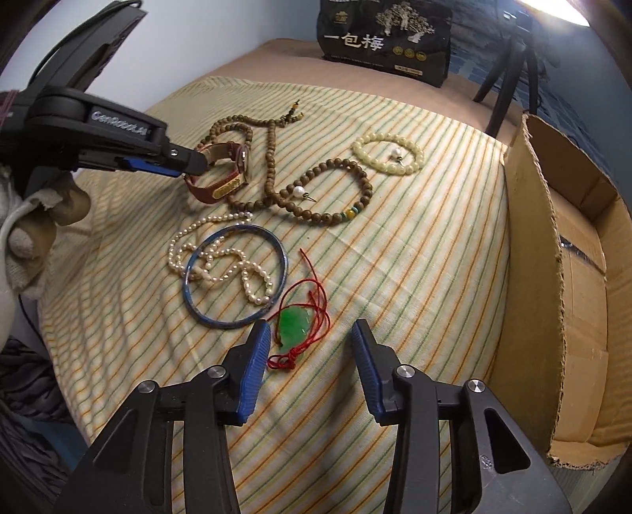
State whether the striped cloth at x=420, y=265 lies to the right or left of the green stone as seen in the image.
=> right
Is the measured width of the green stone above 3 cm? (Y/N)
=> N
